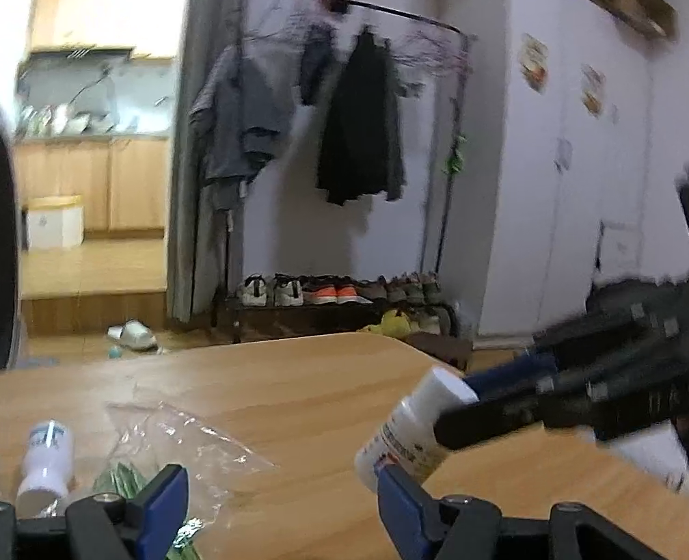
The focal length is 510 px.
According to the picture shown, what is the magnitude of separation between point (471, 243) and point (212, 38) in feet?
4.612

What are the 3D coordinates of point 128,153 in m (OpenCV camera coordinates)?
(-1.458, -0.917, 3.242)

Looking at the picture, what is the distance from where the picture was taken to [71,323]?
6.380 ft

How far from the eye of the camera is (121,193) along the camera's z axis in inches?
128.64

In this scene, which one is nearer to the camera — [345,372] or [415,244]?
[345,372]

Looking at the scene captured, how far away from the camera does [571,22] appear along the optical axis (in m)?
2.093

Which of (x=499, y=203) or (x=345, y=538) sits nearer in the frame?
(x=345, y=538)

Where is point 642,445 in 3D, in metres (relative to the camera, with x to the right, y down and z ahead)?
(0.398, 0.197, 0.560)

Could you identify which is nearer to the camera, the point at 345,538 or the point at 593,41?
the point at 345,538

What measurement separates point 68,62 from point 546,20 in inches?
126.42

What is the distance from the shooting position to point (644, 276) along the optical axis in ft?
8.451

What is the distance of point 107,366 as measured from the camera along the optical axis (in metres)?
0.453

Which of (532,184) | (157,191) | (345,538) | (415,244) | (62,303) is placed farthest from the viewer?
(157,191)

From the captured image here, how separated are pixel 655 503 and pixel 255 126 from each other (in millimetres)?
1721

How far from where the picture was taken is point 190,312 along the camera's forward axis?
80.24 inches

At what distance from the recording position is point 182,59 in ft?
6.222

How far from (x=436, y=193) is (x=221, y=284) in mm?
1108

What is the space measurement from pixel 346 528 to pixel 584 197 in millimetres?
2428

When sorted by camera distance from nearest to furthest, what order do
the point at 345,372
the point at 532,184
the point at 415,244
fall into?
the point at 345,372
the point at 532,184
the point at 415,244

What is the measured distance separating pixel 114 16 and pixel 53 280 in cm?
223.2

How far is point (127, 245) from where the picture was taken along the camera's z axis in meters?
3.054

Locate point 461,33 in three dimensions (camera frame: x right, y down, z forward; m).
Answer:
(0.561, -1.151, 2.130)

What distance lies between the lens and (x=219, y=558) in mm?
231
